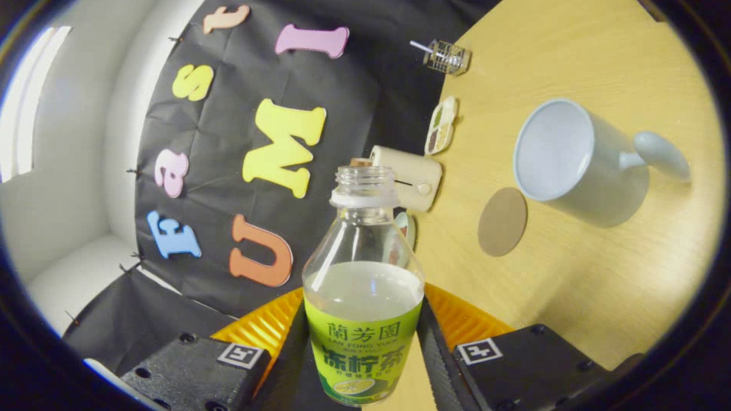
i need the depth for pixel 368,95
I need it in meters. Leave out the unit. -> 0.738
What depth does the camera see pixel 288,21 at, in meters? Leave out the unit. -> 0.650
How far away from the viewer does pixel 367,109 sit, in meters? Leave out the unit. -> 0.751
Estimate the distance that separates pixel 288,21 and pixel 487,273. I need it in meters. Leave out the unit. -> 1.084
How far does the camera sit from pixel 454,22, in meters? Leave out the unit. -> 0.621
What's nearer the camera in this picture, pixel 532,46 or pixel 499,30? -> pixel 532,46
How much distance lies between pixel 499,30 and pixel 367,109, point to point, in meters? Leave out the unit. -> 0.515
